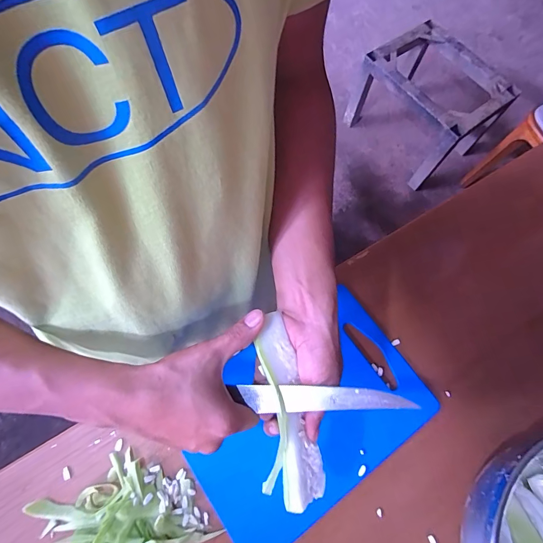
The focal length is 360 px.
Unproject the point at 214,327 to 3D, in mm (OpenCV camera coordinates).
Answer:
(-64, 63, 404)

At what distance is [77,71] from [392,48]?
1.644 metres

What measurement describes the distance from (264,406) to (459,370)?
37.4 cm

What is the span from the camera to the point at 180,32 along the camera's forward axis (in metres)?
0.161

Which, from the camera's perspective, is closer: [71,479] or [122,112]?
[122,112]

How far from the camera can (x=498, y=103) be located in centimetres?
141.1

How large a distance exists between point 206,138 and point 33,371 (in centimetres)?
22.6

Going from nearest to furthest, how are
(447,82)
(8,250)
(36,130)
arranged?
(36,130) < (8,250) < (447,82)

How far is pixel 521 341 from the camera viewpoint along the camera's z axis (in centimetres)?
58.3

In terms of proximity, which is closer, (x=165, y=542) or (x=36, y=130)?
(x=36, y=130)

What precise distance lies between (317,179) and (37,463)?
515 mm

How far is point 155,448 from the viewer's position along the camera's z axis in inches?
19.47

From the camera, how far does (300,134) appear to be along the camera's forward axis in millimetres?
335

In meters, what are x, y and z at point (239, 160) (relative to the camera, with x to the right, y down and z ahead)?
(-0.021, -0.074, 0.239)

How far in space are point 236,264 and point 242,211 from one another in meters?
0.063

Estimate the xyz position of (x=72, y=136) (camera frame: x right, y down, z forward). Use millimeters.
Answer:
(-97, -66, 175)

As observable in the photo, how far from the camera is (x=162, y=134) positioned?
0.193m

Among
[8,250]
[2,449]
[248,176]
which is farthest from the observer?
[2,449]

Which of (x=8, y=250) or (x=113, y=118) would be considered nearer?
(x=113, y=118)

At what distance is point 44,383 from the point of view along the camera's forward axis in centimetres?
28.0

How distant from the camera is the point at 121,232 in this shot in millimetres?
229

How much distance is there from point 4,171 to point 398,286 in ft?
1.817

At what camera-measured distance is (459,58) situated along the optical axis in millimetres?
1479
